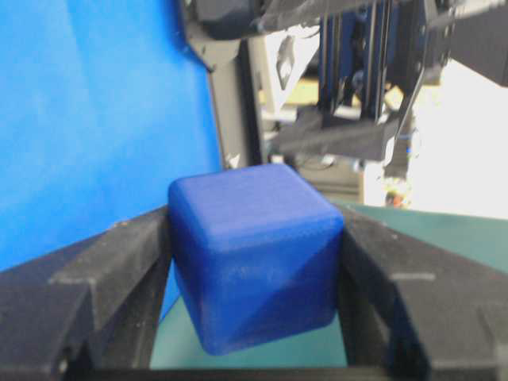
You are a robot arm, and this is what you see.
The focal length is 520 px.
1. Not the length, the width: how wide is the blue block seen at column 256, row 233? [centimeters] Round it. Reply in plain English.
I'd estimate 4 cm.
